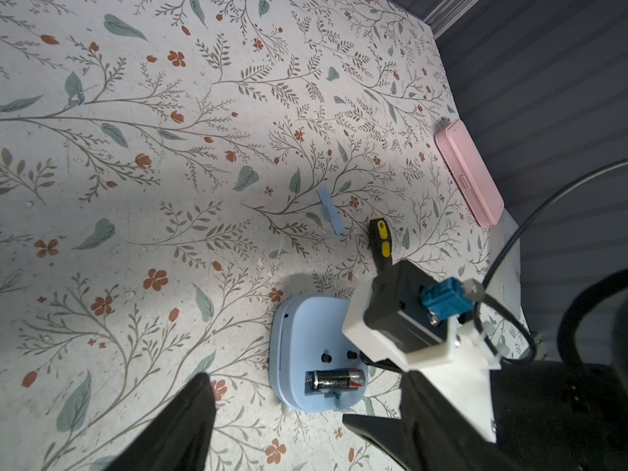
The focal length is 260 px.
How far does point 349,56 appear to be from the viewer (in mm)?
416

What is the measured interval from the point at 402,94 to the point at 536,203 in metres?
0.36

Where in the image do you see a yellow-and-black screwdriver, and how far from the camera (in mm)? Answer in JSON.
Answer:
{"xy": [381, 244], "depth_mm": 335}

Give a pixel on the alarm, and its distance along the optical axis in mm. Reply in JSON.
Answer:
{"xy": [307, 325], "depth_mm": 222}

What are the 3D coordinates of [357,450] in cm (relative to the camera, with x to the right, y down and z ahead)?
(4.4, 20.3, 26.8)

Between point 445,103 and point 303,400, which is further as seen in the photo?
point 445,103

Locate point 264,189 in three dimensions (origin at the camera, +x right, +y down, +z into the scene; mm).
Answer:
(-52, -45, 274)

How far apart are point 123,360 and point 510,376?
9.43 inches

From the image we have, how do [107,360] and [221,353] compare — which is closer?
[107,360]

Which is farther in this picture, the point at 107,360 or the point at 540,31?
the point at 540,31

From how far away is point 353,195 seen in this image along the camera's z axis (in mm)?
349

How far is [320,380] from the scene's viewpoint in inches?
8.46

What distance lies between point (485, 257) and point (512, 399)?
1.459ft

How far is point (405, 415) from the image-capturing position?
9.4 cm

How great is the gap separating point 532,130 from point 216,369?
27.27 inches

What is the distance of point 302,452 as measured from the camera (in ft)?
0.77

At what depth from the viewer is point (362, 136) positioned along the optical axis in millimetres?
389

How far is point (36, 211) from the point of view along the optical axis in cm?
16.8

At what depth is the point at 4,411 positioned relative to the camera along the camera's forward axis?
5.60 inches
